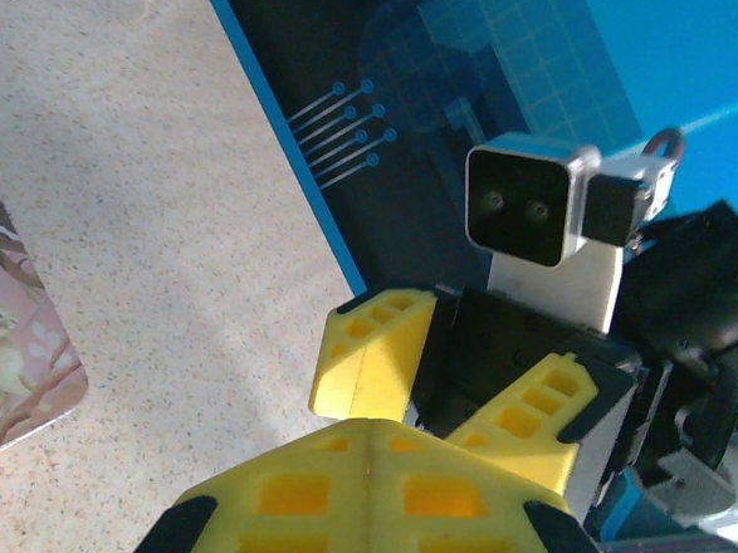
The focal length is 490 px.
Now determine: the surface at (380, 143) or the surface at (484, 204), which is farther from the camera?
The surface at (380, 143), I'd say.

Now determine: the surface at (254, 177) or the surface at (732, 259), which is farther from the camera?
The surface at (254, 177), I'd say.

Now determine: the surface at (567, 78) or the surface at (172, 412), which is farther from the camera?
The surface at (567, 78), I'd say.

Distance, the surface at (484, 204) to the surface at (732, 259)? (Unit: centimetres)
approx 11.0 centimeters

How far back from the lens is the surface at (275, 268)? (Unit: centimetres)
Roughly 56.8 centimeters.

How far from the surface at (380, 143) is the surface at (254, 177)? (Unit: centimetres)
Roughly 19.6 centimeters.

